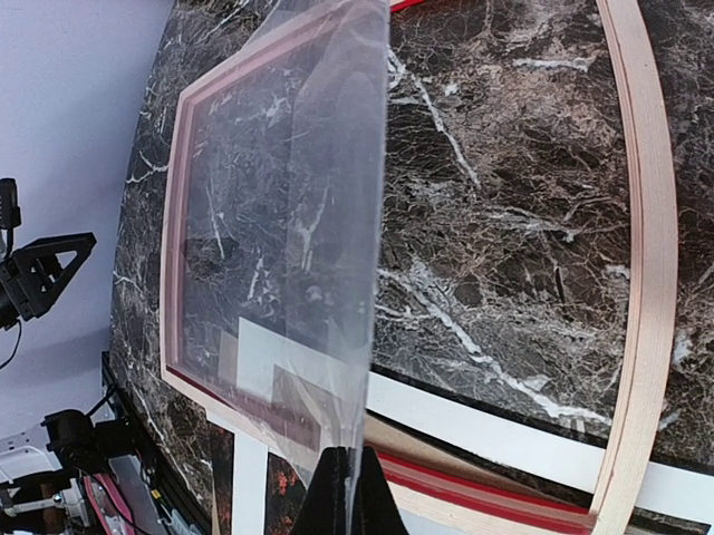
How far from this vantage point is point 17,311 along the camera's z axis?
29.2 cm

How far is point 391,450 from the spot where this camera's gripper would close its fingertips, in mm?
141

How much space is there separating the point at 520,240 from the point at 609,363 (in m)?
0.076

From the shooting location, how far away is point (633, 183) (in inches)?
5.45

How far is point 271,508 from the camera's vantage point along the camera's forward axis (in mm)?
293

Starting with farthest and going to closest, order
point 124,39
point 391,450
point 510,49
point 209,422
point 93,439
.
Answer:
point 124,39
point 93,439
point 209,422
point 391,450
point 510,49

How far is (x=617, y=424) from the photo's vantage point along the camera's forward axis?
0.453ft

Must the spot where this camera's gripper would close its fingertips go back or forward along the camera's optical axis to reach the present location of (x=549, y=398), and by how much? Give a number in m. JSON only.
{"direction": "forward", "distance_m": 0.070}

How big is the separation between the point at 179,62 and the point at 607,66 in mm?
516

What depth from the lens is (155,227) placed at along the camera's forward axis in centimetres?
45.8

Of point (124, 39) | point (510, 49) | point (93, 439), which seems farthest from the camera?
point (124, 39)

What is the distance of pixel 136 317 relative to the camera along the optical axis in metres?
0.506

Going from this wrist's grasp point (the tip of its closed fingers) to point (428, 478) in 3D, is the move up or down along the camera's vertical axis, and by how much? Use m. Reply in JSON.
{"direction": "down", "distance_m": 0.070}

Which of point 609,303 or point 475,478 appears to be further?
point 475,478

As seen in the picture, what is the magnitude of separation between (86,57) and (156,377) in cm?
53.5

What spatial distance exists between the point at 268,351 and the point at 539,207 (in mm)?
218

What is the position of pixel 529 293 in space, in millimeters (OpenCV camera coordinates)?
(90, 13, 173)

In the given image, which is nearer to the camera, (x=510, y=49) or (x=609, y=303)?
(x=609, y=303)

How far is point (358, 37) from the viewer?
23.3cm

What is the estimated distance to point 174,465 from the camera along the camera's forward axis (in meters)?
0.435

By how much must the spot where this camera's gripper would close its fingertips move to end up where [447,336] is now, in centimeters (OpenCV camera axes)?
(5.5, -1.5, 10.8)

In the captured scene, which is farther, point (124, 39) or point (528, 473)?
point (124, 39)

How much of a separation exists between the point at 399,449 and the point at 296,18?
13.56 inches

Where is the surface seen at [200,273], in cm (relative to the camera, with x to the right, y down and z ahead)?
(-15.0, 0.6, 37.2)

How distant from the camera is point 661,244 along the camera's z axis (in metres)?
0.130

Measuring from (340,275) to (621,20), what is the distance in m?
0.223

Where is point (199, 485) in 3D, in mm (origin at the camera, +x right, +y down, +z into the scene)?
(-181, 266, 393)
